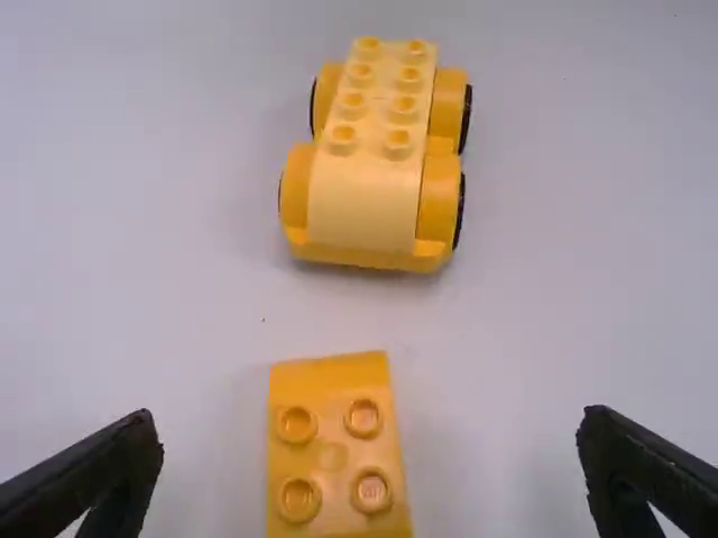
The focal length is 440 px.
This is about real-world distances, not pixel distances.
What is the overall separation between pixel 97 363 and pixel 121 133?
11.4 centimetres

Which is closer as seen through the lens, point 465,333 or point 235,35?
point 465,333

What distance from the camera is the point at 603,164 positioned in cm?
18.0

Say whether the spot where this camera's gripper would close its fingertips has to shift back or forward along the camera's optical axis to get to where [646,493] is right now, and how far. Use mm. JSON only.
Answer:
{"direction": "back", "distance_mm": 22}

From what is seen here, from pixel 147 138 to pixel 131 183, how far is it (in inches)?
1.09

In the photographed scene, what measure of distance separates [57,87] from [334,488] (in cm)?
24.0

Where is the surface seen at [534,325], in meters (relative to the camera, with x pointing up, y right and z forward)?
(-0.017, 0.054, 0.142)

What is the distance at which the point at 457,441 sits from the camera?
124 millimetres

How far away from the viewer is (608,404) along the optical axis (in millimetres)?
128

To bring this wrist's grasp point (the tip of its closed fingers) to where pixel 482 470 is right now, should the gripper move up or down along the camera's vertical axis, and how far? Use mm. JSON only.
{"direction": "down", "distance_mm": 20}

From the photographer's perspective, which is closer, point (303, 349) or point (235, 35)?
point (303, 349)

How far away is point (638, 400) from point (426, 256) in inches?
2.99

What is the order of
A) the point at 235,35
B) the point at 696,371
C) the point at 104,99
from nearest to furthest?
the point at 696,371 < the point at 104,99 < the point at 235,35

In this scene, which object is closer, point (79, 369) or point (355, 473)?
point (355, 473)

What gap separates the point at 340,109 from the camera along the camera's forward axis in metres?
0.14

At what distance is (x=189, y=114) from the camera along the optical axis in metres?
0.20

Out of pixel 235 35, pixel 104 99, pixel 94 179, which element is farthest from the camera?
pixel 235 35

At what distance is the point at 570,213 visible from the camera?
0.546 ft

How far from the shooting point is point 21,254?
0.538ft

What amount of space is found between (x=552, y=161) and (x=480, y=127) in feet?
0.11

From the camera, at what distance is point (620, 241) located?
15.9 centimetres

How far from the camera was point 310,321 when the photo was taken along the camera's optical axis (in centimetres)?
14.6

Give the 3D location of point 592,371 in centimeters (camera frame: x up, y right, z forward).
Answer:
(-3.0, 6.9, 13.3)

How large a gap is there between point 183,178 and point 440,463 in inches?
5.81

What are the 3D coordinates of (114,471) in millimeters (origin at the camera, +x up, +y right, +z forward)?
(-36, -46, 78)

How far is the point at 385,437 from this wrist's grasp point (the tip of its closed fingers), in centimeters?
1.0

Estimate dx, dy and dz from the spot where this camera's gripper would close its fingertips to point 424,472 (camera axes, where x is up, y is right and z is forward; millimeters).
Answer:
(-20, 15, 25)
